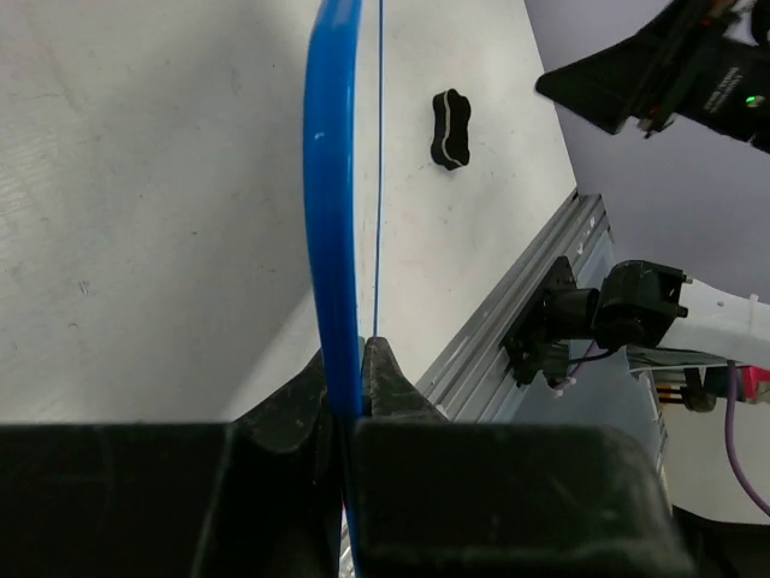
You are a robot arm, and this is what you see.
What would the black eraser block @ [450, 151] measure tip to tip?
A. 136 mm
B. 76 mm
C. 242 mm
B

